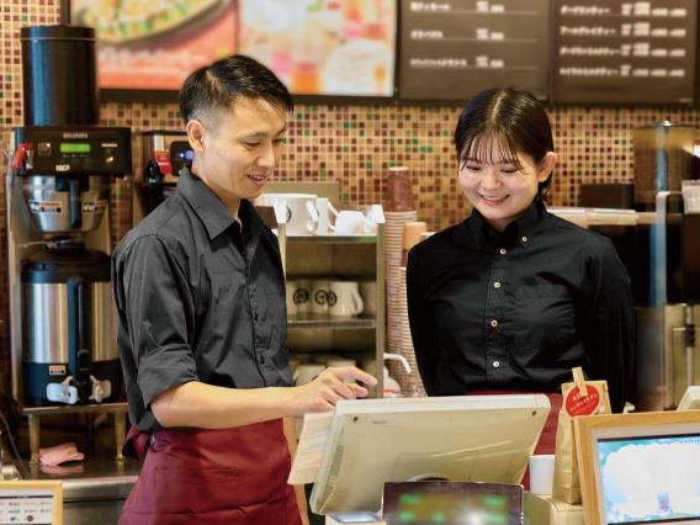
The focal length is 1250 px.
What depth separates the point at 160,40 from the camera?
458cm

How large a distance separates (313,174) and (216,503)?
2552mm

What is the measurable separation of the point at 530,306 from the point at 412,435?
78 cm

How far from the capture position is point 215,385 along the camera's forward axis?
2.29m

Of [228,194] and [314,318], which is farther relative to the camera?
[314,318]

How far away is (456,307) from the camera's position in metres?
2.80

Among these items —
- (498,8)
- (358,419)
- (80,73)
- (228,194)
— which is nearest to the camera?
(358,419)

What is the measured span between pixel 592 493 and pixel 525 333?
613 millimetres

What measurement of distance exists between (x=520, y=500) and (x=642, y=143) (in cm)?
285

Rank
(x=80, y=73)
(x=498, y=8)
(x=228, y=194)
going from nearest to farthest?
(x=228, y=194) → (x=80, y=73) → (x=498, y=8)

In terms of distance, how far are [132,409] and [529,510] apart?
76 centimetres

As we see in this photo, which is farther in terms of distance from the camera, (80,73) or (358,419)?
(80,73)

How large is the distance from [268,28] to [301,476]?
290 centimetres

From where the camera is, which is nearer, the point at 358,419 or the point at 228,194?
the point at 358,419

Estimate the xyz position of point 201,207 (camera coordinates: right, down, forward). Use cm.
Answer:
(-28, -10, 236)

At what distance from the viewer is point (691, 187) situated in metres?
4.39

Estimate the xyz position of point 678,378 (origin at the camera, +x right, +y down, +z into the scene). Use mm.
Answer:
(1168, 414, 4432)

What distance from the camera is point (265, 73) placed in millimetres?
2397

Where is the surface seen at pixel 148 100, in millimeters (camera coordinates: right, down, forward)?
(-739, -594, 4578)

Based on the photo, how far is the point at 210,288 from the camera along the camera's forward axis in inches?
90.6

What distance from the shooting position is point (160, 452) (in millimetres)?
2344

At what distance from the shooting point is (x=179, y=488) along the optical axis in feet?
7.66

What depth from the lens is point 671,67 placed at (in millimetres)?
5056
